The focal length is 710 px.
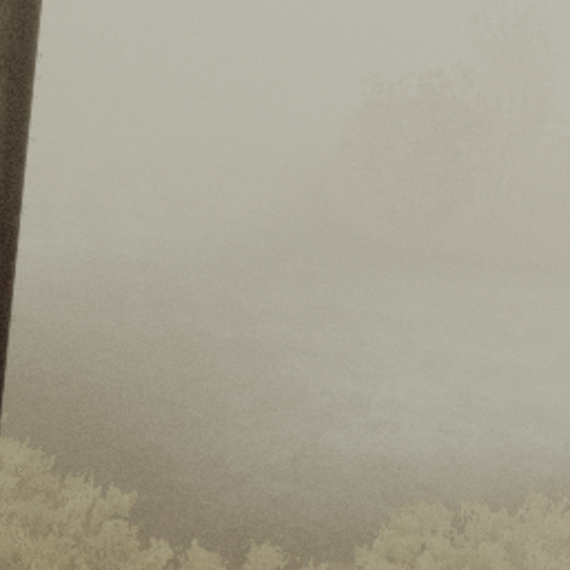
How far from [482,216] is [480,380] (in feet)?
50.9

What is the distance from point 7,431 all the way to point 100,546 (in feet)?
11.9

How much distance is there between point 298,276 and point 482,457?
908 centimetres

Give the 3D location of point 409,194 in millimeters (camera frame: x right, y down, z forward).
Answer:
(5188, -3921, 29351)

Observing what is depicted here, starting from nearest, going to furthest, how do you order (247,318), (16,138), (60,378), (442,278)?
(16,138), (60,378), (247,318), (442,278)

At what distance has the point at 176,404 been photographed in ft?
50.1

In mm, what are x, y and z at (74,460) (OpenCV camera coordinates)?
(-3599, 2840, 13115)

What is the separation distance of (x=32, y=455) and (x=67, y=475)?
693 mm

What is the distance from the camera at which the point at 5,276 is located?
3.31m

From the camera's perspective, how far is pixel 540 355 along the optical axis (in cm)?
2132

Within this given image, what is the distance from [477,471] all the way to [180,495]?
6105mm

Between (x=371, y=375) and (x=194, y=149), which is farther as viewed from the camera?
(x=194, y=149)

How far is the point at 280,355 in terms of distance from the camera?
1805 cm

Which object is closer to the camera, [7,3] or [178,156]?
[7,3]

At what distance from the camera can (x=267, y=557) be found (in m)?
11.3

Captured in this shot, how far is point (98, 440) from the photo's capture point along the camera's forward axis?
13.7 metres

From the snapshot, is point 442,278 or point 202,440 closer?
point 202,440

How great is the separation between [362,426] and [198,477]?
4.10 meters

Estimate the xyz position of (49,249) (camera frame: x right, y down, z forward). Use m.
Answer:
(-6.94, -1.20, 21.33)

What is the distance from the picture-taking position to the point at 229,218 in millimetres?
27270

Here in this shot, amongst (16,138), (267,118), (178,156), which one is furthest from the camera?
(267,118)
